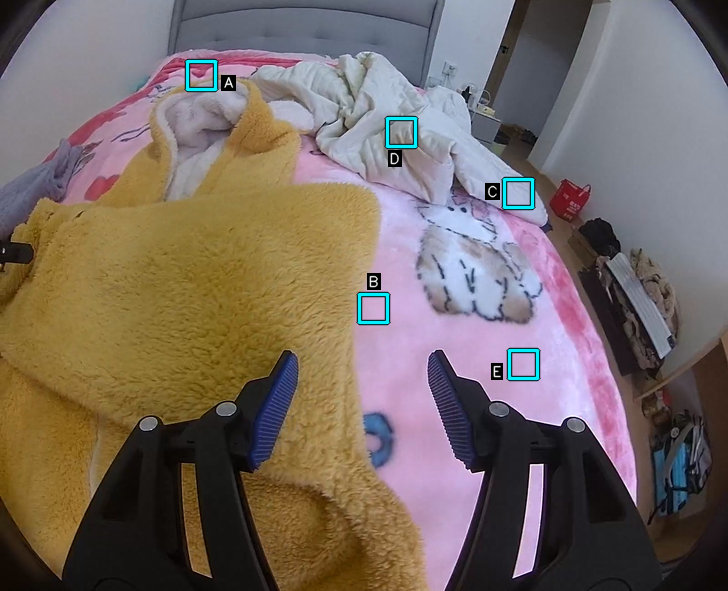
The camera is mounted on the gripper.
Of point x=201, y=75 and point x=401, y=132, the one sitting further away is point x=201, y=75.
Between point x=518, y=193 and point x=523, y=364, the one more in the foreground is point x=523, y=364.
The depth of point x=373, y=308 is 26 cm.
